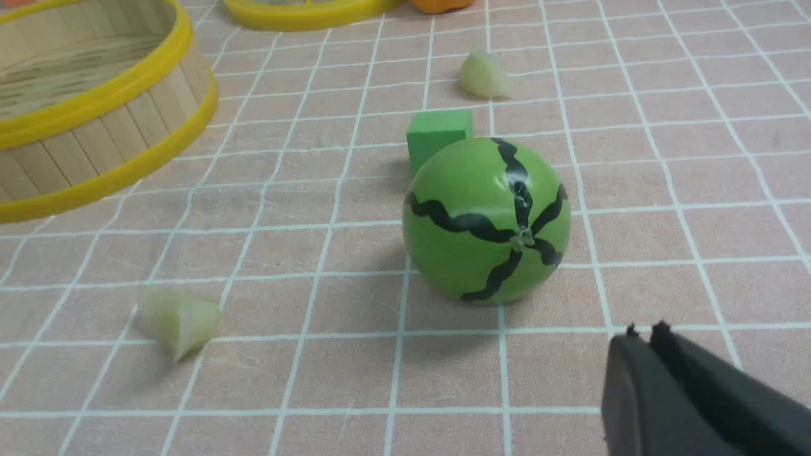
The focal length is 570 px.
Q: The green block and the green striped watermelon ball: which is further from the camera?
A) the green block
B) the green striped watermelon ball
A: A) the green block
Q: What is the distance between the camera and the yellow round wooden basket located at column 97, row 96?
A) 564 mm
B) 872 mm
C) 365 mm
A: C) 365 mm
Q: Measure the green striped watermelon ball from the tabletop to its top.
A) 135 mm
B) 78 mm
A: B) 78 mm
